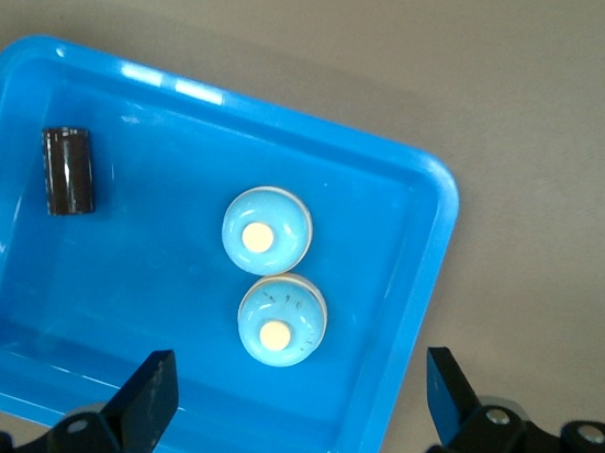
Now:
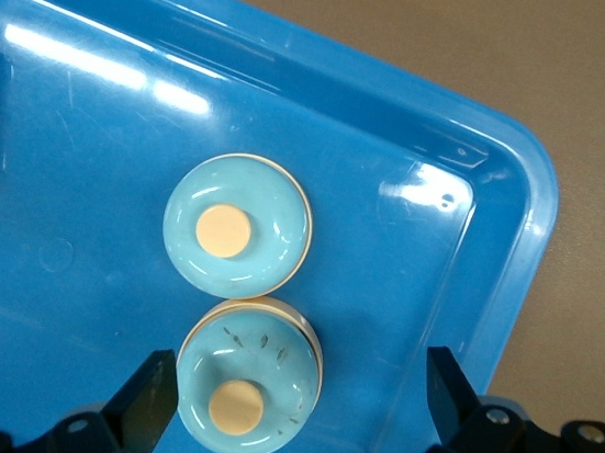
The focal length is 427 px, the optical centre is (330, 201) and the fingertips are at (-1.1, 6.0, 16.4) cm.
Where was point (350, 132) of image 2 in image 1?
[330, 165]
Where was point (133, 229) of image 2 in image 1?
[202, 237]
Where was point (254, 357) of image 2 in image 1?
[283, 307]
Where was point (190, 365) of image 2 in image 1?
[247, 315]
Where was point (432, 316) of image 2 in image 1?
[392, 277]
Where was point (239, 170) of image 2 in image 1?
[263, 200]
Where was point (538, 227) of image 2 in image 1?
[446, 216]
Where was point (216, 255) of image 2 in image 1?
[255, 251]
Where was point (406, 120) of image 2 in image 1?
[361, 158]
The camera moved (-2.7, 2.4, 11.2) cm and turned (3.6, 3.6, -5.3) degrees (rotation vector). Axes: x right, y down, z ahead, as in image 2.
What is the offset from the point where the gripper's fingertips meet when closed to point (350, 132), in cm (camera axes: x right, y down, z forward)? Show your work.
Same point in image 1: (330, 165)
Lens distortion: small
With the camera's turn undone = (330, 165) rotated by (-3.6, -3.6, 5.3) degrees = (305, 191)
Shift in y = 191 − 132 = 59 px
Pixels from centre = 191 − 201 = -10 px
Depth = (focal length × move down − pixels from centre × move ahead) ÷ shift = (427 × 2.4 − (-10) × 11.2) ÷ 59 = (1024.8 − (-112)) ÷ 59 = 1136.8 ÷ 59 = 19.3 cm
Right of the camera = (x − centre x) × depth ÷ focal length = (350 − 330) × 19.3 ÷ 427 = 0.9 cm
Down from the camera = (y − centre y) × depth ÷ focal length = (132 − 201) × 19.3 ÷ 427 = -3.1 cm
Offset = (right, down, depth) − fingertips = (0.9, -3.1, 19.3) − (-1.1, 6.0, 16.4) = (2.0, -9.1, 2.9) cm
Would the fingertips close on that exact spot? no
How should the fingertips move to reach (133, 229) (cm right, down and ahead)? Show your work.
Same point in image 1: (202, 237)
Lens distortion: small
With the camera's turn undone = (202, 237) rotated by (-3.6, -3.6, 5.3) degrees = (167, 252)
Shift in x = 167 − 133 = 34 px
Pixels from centre = 167 − 330 = -163 px
Depth = (focal length × move right − pixels from centre × move ahead) ÷ shift = (427 × (-2.7) − (-163) × 11.2) ÷ 34 = (-1152.9 − (-1825.6)) ÷ 34 = 672.7 ÷ 34 = 19.8 cm
Right of the camera = (x − centre x) × depth ÷ focal length = (133 − 330) × 19.8 ÷ 427 = -9.1 cm
Down from the camera = (y − centre y) × depth ÷ focal length = (229 − 201) × 19.8 ÷ 427 = 1.3 cm
Offset = (right, down, depth) − fingertips = (-9.1, 1.3, 19.8) − (-1.1, 6.0, 16.4) = (-8.0, -4.7, 3.4) cm
Would the fingertips close on that exact spot? no
